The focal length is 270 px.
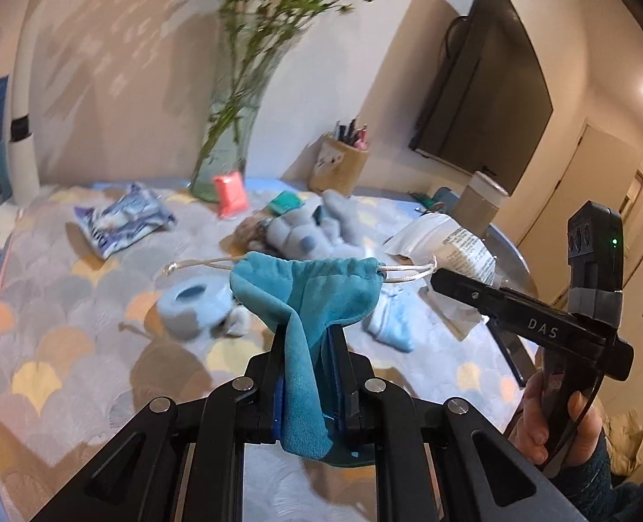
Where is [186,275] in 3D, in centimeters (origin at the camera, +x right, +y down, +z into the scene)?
(-14.6, 1.6, 26.9)

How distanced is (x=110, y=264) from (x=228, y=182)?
194mm

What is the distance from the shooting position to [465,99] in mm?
494

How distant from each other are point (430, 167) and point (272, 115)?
0.558 m

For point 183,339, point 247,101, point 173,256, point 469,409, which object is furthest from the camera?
point 247,101

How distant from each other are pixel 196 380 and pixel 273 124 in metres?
0.439

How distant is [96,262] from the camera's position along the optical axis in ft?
0.733

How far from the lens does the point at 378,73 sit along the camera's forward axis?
18.33 inches

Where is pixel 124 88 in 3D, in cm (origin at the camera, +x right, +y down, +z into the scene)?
(-28.8, -25.9, 26.1)

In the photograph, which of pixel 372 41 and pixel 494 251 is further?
pixel 494 251

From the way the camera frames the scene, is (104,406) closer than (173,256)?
Yes

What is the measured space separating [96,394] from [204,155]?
353 mm

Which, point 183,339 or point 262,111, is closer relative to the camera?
point 183,339

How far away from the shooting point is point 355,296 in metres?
0.126

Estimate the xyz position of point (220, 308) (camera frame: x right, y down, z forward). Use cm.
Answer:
(-8.5, 4.0, 21.6)

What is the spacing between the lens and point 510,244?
65.3 centimetres

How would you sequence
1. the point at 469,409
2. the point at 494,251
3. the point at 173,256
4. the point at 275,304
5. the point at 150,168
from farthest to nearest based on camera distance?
the point at 494,251
the point at 150,168
the point at 173,256
the point at 275,304
the point at 469,409

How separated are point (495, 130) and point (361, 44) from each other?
52.8 centimetres

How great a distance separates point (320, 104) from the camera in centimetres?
46.6

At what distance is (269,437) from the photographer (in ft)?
0.205

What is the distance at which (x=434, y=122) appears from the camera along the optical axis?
0.501 metres

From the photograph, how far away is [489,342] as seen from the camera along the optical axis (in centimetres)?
37.8

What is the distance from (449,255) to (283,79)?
0.406 meters
